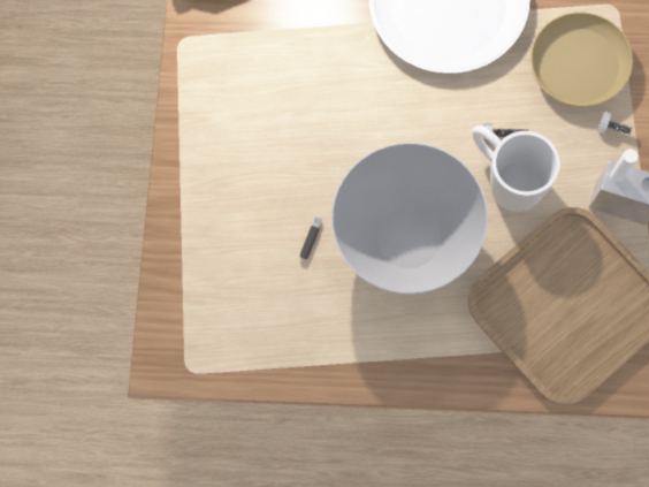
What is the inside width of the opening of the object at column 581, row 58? 116 millimetres
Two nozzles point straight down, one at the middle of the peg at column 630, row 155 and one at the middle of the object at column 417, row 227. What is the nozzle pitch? 232 millimetres
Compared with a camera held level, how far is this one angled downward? 75°
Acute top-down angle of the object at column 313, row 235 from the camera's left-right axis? 69°
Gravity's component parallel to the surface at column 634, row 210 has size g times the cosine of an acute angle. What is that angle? 0°
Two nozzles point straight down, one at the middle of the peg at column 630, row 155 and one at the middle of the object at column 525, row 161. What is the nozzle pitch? 101 millimetres
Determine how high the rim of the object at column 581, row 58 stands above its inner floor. 18 millimetres
